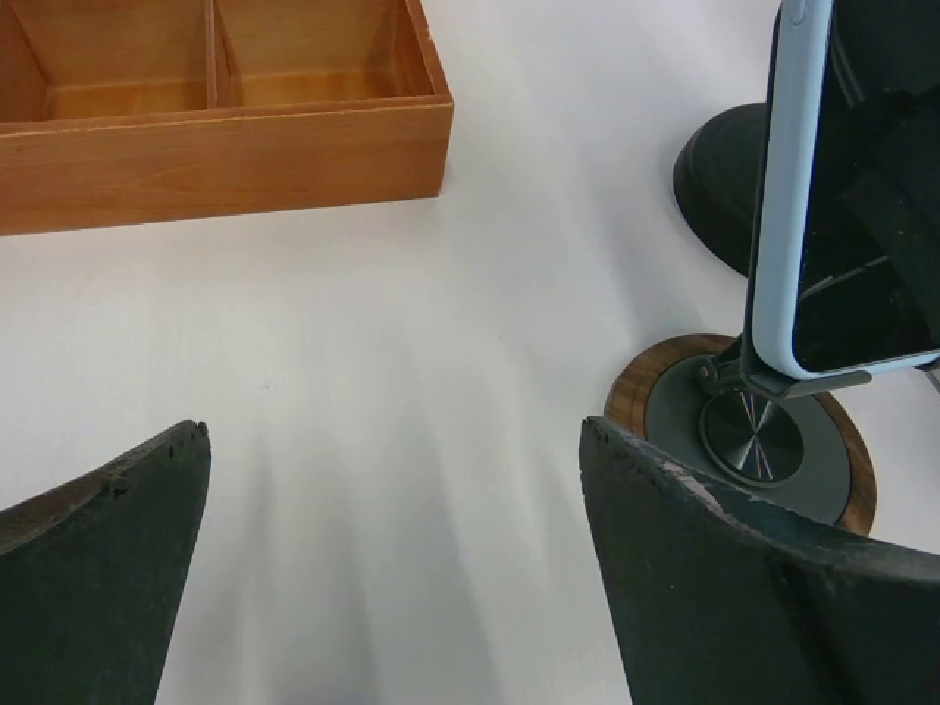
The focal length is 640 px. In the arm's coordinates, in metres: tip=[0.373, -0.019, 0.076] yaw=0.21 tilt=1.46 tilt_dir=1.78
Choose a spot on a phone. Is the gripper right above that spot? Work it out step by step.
Phone: pixel (879, 176)
Where the gripper would land: (388, 523)
Gap right in the picture: about 0.106 m
Gap up in the picture: about 0.043 m
Picture right, in the arm's axes = (cos(yaw), sin(yaw)) = (cos(0.21), sin(0.21)) = (0.978, 0.208)
Picture up, in the arm's axes = (-sin(yaw), cos(yaw)) = (-0.208, 0.978)
Move = gap right * picture right + gap up * picture up = 0.106 * (0.978, 0.208) + 0.043 * (-0.208, 0.978) = (0.095, 0.064) m
New position = tip + move = (0.373, -0.019) + (0.095, 0.064) = (0.468, 0.045) m
Distance to move = sqrt(0.095^2 + 0.064^2) = 0.115 m
Lined up (within 0.02 m)? 0.115 >= 0.02, so no
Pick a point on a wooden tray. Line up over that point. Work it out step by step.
Wooden tray: pixel (109, 169)
Where the gripper would land: (388, 523)
Gap right in the picture: about -0.105 m
Gap up in the picture: about 0.121 m
Picture right, in the arm's axes = (cos(yaw), sin(yaw)) = (cos(0.21), sin(0.21)) = (0.978, 0.208)
Picture up, in the arm's axes = (-sin(yaw), cos(yaw)) = (-0.208, 0.978)
Move = gap right * picture right + gap up * picture up = -0.105 * (0.978, 0.208) + 0.121 * (-0.208, 0.978) = (-0.128, 0.096) m
New position = tip + move = (0.373, -0.019) + (-0.128, 0.096) = (0.245, 0.077) m
Distance to move = sqrt((-0.128)^2 + 0.096^2) = 0.160 m
Lined up before moving (within 0.02 m)? 0.160 >= 0.02, so no
